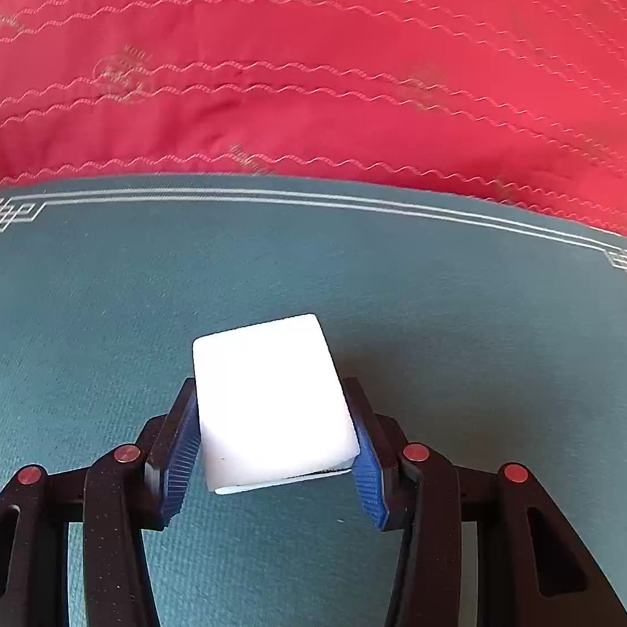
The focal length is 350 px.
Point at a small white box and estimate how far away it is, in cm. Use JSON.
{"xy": [276, 422], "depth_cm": 8.9}
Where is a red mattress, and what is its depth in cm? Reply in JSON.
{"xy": [474, 49], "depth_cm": 25.5}
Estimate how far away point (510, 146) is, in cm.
30.9
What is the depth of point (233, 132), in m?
0.312
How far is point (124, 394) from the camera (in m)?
0.132
